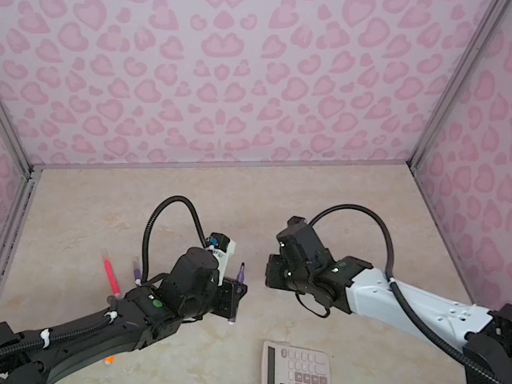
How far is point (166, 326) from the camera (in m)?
0.61
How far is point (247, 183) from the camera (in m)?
1.19
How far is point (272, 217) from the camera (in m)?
1.11
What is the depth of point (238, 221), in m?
1.11
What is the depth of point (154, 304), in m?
0.62
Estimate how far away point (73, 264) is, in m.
1.02
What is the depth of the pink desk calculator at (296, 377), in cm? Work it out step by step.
Opposite edges: (261, 371), (331, 383)
True size ≈ 14.7 cm
Size in the image = √((331 - 261)² + (383 - 371)²) = 71 px
Focal length ≈ 410 px
Depth = focal length · true size / size in the image = 410 · 14.7 / 71 = 84.9 cm
